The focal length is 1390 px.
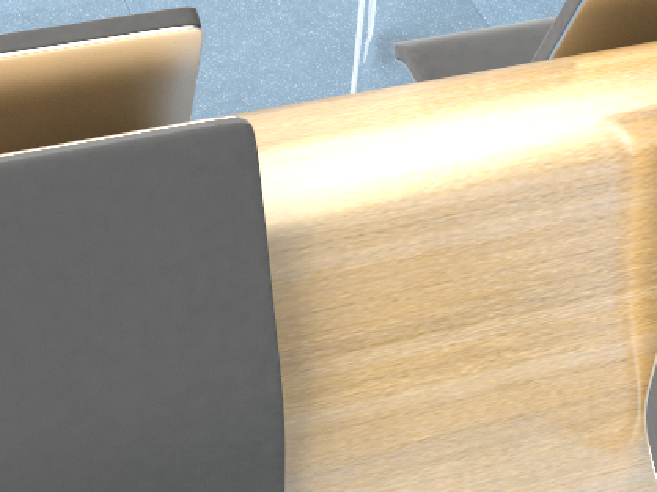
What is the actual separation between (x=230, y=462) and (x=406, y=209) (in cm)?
33

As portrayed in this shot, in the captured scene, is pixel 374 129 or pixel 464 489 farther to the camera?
pixel 464 489

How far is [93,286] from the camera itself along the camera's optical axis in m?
1.34

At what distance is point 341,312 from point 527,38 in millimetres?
939

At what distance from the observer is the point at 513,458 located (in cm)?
168

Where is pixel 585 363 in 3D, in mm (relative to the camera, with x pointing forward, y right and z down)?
(1663, 307, 141)

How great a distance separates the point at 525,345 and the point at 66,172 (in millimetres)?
605

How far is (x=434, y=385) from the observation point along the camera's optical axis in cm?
160

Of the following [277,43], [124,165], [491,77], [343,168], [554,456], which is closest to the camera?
[124,165]

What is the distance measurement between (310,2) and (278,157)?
1.67 metres

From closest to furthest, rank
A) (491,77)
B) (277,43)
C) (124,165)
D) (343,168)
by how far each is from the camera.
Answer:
(124,165)
(343,168)
(491,77)
(277,43)

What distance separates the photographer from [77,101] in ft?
5.02

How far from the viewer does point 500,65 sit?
2259 mm

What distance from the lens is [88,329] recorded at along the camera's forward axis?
1.36m

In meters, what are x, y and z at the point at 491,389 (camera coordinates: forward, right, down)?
(1.63, 0.19, 0.17)

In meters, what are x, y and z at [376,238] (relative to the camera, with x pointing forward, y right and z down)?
(1.50, 0.05, -0.01)

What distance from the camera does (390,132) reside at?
151cm

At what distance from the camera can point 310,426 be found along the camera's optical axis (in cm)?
157

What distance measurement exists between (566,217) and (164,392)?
1.64ft

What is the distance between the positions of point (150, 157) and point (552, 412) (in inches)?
24.9

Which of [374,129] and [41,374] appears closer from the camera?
[41,374]

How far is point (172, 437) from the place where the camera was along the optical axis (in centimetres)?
143

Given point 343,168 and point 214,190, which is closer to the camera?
point 214,190
